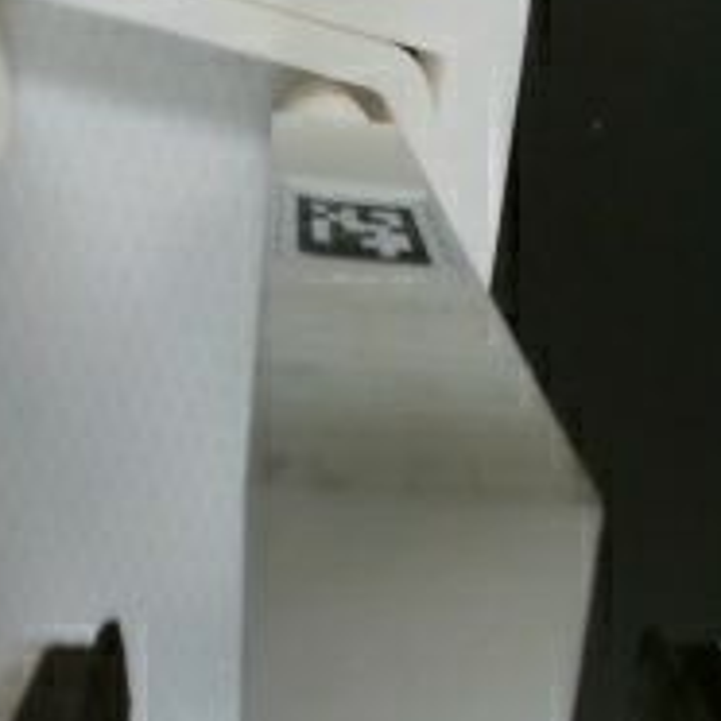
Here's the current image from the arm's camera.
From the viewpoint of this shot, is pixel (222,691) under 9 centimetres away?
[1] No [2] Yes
1
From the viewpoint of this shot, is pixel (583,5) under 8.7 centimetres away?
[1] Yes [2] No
2
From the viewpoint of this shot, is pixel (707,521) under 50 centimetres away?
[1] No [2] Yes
2
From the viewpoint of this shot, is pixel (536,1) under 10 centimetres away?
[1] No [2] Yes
1
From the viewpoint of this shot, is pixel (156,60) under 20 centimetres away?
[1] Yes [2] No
1
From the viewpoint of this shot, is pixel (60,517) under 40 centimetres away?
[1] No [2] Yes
2
